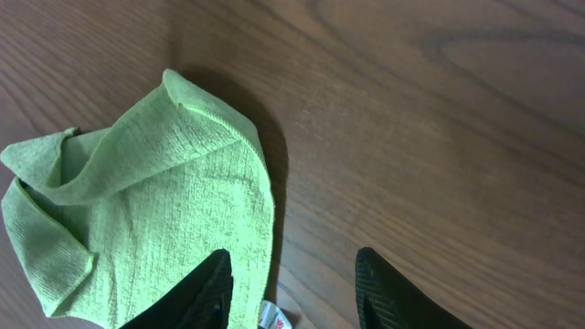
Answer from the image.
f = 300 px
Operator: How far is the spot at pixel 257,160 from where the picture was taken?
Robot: 244 millimeters.
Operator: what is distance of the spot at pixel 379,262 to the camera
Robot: 80 millimeters.
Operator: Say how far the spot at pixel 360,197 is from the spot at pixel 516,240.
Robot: 111 millimeters.
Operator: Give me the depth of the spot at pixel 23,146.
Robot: 277 millimeters.
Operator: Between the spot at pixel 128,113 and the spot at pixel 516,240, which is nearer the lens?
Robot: The spot at pixel 516,240.
